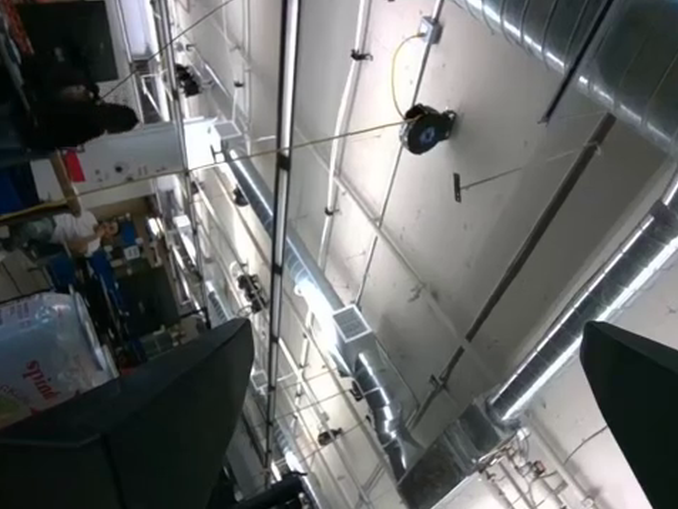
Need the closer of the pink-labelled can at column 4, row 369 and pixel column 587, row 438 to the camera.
The pink-labelled can at column 4, row 369.
